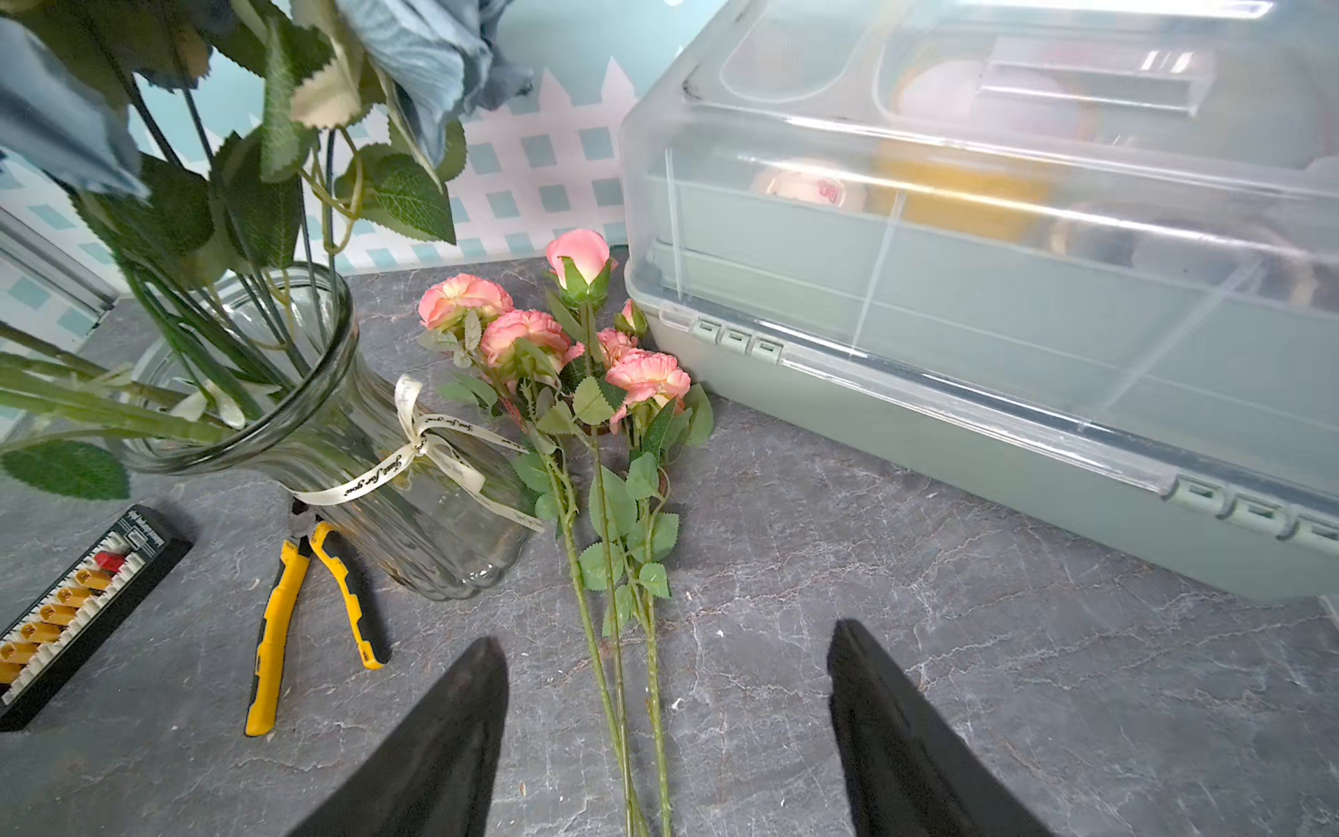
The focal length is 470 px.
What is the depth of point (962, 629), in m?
0.291
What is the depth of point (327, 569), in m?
0.373
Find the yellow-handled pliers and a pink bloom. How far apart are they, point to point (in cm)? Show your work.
Yellow-handled pliers: at (314, 538), depth: about 36.8 cm
Pink bloom: at (467, 291), depth: about 40.1 cm
Gap across the image: about 21.7 cm
Depth gap = 40.1 - 36.8 = 3.3 cm
Total distance = sqrt(gap across the image^2 + depth gap^2) = sqrt(21.7^2 + 3.3^2) = 21.9 cm
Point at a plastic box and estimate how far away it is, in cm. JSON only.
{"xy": [983, 222], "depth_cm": 19.5}
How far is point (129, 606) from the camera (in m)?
0.377
